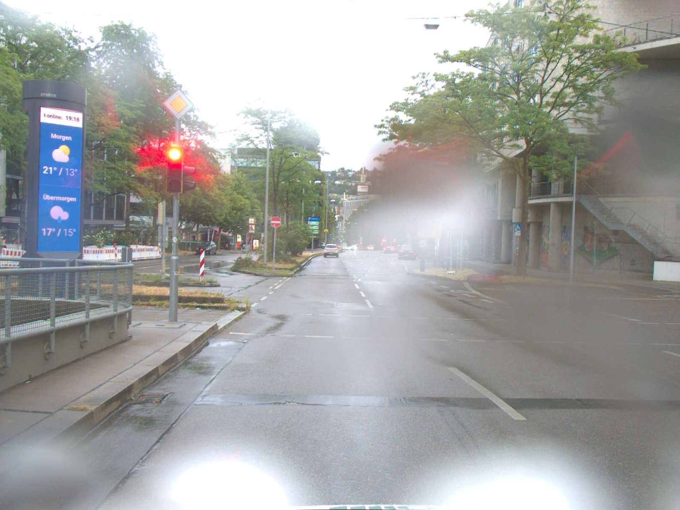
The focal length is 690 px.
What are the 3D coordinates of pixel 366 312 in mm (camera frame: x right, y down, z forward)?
(670, 1386, 17298)

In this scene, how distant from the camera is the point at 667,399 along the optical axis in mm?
7478

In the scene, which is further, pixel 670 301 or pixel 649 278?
pixel 649 278

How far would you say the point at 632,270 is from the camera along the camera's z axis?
41.6 m

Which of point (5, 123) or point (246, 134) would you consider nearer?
point (5, 123)

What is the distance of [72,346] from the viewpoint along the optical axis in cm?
809

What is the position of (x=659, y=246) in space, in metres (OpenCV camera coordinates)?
(17.74, -0.46, 37.89)

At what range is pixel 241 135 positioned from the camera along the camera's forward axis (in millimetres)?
48663

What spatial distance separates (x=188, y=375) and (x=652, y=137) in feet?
135

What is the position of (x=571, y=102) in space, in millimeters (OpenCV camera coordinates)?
(12861, -8081, 37943)

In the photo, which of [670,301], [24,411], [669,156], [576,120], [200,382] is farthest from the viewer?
[669,156]

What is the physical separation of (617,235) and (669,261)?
5332 millimetres

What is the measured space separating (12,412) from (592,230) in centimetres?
4306

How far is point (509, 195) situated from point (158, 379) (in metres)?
61.2

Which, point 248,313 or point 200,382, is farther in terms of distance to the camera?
point 248,313

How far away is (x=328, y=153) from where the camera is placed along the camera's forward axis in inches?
1901

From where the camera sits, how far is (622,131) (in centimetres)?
4208

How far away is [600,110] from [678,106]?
7.88 m

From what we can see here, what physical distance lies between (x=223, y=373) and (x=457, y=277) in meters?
29.9

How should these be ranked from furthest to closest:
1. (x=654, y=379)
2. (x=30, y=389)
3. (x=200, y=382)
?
(x=654, y=379) → (x=200, y=382) → (x=30, y=389)

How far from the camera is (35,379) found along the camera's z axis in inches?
280

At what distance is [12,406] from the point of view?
605cm

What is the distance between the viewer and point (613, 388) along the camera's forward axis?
26.3ft
